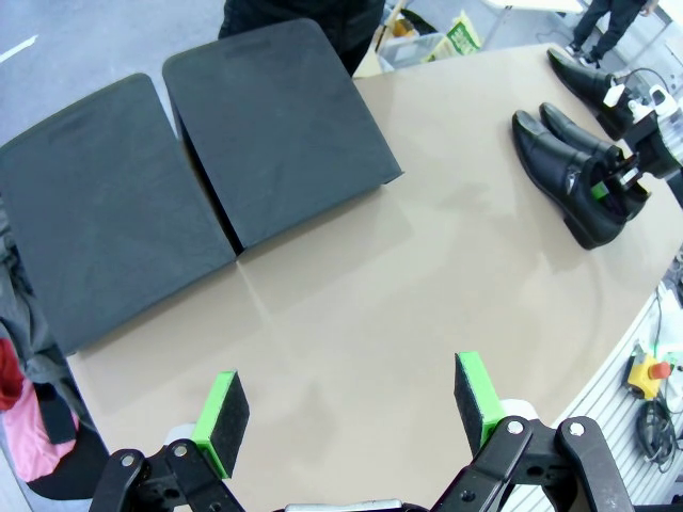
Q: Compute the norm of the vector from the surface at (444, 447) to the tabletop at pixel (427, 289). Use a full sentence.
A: In the real scene, the surface at (444, 447) and the tabletop at pixel (427, 289) are separated by 20.1 cm, point to point.
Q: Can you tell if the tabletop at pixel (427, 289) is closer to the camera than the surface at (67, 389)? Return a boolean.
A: True
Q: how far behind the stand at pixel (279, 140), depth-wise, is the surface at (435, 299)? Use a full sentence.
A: Relative to the camera, the surface at (435, 299) is deeper than the stand at pixel (279, 140) by 6.7 cm.
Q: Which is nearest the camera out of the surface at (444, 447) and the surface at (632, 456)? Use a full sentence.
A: Checking the surface at (444, 447) against the surface at (632, 456), the one with less depth is the surface at (444, 447).
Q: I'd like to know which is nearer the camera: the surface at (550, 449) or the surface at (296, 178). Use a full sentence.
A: In this photo, of the surface at (550, 449) and the surface at (296, 178), the one closer to the camera is the surface at (550, 449).
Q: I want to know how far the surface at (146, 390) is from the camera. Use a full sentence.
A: The range from the camera to the surface at (146, 390) is 37.9 cm.
